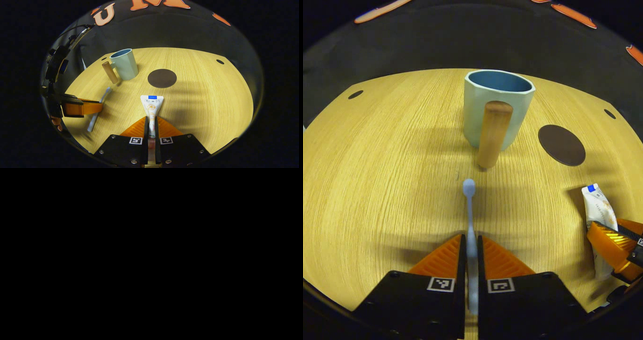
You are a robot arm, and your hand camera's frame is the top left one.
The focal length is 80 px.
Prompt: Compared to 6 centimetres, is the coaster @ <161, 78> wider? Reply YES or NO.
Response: YES

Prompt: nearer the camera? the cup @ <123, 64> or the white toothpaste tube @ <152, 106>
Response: the white toothpaste tube

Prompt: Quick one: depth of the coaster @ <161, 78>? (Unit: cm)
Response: 22.3 centimetres

